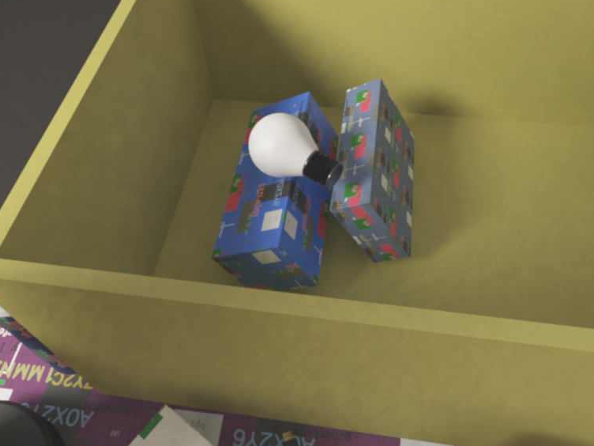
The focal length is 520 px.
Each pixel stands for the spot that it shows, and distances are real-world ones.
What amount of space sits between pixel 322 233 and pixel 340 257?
4.1 centimetres

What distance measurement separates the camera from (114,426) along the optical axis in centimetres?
45.4

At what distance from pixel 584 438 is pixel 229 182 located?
1.365ft

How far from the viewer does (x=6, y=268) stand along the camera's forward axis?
0.29 meters

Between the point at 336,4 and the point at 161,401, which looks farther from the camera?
the point at 336,4

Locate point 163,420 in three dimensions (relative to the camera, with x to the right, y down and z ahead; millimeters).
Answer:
(-100, 148, 391)

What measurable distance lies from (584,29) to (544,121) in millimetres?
126

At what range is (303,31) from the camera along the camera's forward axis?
58.1 centimetres

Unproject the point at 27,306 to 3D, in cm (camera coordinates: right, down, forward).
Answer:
(-16.4, 5.1, 31.7)

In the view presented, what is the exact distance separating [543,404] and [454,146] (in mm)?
363

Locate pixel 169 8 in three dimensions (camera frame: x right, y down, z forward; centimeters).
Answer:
(-12.4, -20.9, 50.9)

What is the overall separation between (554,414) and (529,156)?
35.5cm

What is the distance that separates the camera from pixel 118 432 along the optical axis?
451 millimetres

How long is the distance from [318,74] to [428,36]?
0.13 m

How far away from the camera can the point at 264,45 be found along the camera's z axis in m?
0.60

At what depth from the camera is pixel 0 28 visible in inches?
93.58

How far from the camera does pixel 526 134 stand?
24.69 inches

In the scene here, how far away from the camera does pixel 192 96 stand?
600 mm

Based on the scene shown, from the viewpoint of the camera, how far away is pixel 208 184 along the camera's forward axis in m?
0.60
